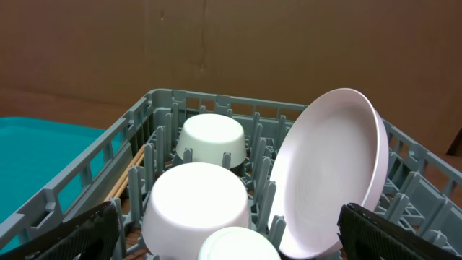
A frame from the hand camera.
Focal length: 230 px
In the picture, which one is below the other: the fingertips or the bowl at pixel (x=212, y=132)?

the fingertips

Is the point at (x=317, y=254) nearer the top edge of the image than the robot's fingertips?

no

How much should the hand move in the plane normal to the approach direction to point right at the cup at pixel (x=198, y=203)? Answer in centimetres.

3.0 to the left, then 8.6 down

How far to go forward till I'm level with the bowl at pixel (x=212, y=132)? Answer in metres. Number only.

0.252

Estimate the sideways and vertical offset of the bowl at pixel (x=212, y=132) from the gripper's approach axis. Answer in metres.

0.027 to the left, then 0.082 down

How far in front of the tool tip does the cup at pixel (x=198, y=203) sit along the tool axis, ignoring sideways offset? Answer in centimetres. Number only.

10.1

